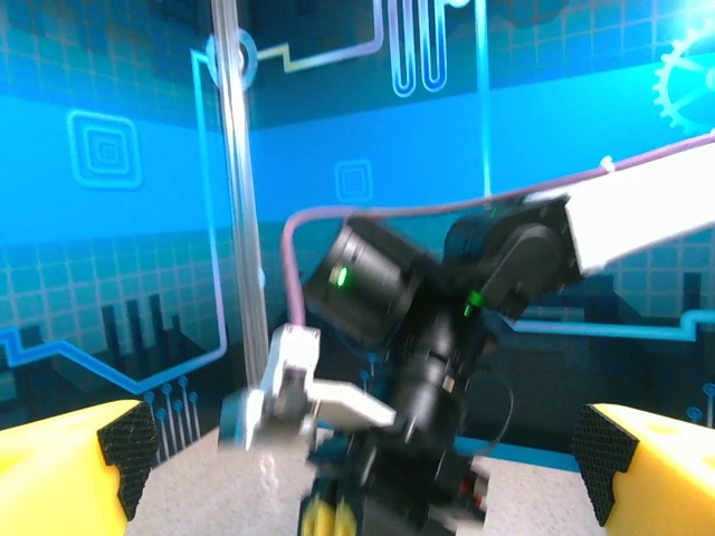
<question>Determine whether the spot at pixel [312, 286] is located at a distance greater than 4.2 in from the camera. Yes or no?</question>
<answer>Yes.</answer>
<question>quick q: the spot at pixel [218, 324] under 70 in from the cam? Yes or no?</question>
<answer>Yes.</answer>
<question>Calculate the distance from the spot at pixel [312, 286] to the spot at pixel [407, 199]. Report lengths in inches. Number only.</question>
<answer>21.8</answer>
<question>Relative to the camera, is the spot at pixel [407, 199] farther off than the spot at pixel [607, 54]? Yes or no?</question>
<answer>Yes.</answer>
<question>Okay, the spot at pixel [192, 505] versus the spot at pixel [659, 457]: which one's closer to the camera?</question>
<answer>spot at pixel [659, 457]</answer>
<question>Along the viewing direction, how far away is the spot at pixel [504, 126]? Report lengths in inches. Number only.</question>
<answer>27.2</answer>
